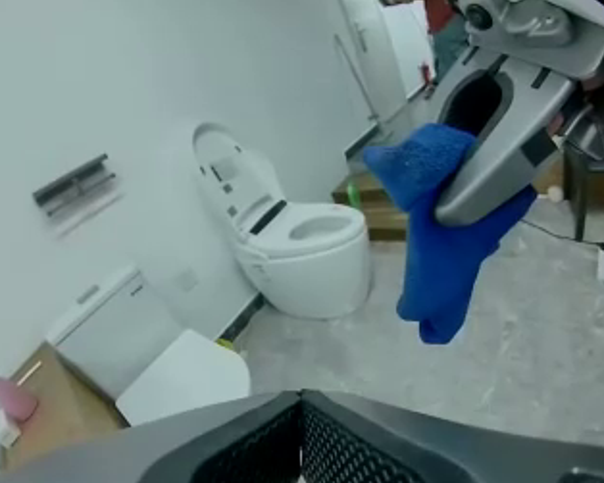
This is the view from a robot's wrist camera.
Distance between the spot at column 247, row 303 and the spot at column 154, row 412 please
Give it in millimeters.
893
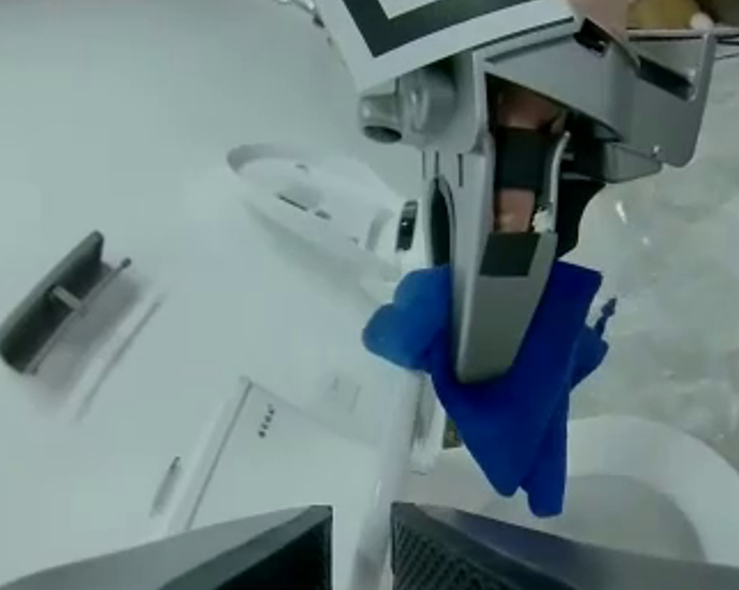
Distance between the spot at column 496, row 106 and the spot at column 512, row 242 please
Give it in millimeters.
44
